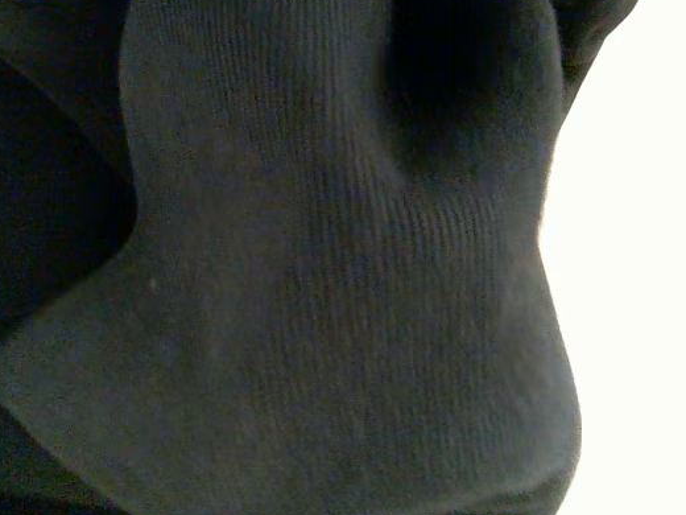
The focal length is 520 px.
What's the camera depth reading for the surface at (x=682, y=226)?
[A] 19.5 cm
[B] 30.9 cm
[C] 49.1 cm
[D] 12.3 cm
[C]
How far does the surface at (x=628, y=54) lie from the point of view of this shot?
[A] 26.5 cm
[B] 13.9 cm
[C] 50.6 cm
[C]
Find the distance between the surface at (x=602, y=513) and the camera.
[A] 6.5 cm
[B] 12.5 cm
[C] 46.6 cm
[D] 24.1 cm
[C]
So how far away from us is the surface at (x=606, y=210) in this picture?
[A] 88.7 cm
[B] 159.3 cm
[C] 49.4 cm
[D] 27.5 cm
[C]
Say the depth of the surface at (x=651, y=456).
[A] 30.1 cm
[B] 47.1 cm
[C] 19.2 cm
[B]
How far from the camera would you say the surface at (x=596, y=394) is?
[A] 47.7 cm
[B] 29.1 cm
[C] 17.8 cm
[A]
